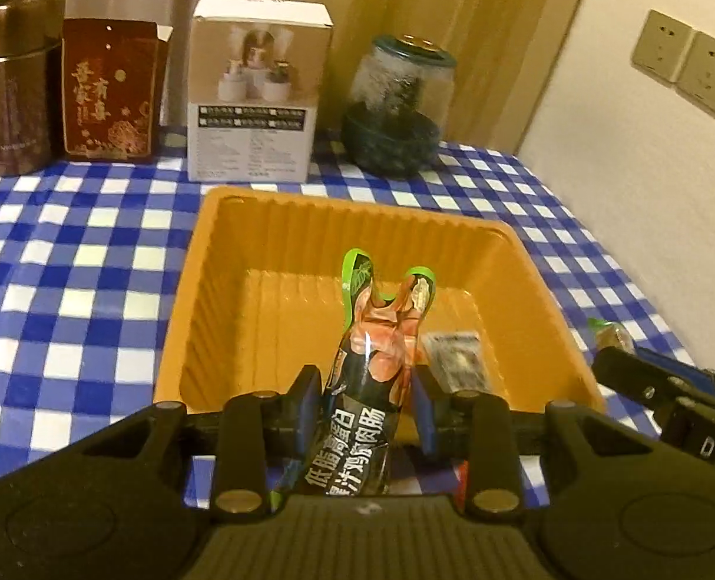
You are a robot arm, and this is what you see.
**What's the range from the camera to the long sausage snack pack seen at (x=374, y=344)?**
Maybe 15.3 cm.

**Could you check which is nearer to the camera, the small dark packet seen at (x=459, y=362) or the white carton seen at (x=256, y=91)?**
The closer one is the small dark packet.

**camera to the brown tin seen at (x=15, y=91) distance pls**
Around 31.4 cm.

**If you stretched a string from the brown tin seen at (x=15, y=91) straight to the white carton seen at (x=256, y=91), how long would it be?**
I get 26.8 cm.

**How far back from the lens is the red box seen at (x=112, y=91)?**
The red box seen at (x=112, y=91) sits about 37.3 cm away.

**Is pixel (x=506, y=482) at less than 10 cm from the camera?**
Yes

